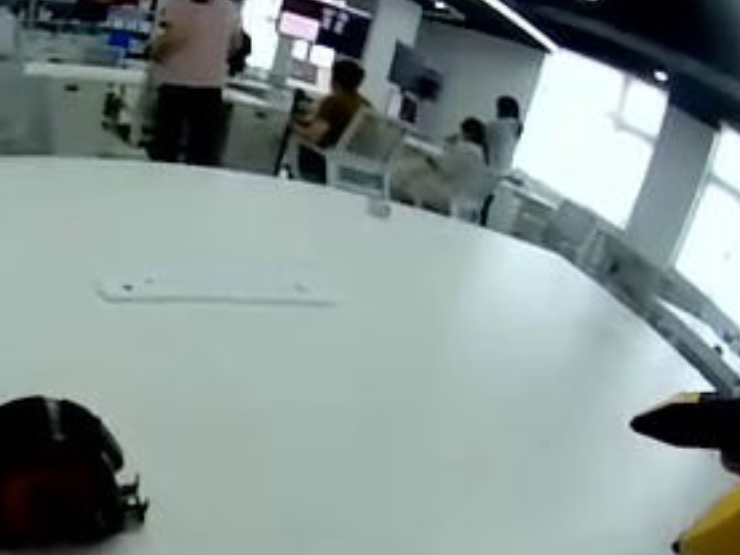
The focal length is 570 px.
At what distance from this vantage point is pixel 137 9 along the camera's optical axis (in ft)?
17.200

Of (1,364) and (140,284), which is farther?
(140,284)

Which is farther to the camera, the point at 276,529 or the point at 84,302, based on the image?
the point at 84,302

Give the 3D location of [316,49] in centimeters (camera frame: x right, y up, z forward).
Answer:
(-27.4, 187.6, 441.5)

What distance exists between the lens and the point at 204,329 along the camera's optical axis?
1.754 feet

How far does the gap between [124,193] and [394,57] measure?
4.622 m

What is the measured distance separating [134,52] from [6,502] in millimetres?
5743

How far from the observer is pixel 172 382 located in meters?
0.434

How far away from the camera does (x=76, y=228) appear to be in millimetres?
662

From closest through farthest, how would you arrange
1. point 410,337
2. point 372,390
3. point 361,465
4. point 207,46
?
1. point 361,465
2. point 372,390
3. point 410,337
4. point 207,46

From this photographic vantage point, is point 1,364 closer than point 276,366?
Yes

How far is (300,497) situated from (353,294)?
1.390 ft

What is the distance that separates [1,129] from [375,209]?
0.821 metres

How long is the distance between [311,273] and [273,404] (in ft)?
1.107

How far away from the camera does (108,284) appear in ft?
1.802

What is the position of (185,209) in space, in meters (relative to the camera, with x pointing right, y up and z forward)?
(-0.281, 0.113, 0.864)

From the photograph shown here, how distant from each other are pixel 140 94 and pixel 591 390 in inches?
135.56

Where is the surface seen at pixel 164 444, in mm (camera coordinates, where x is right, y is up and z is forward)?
(-144, -117, 365)

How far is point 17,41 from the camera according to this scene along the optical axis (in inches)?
184.13

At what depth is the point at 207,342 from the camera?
51.6 cm

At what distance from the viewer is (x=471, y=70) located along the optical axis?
22.808ft

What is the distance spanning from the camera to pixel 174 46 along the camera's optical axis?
10.046ft

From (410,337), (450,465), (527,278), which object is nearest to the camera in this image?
(450,465)
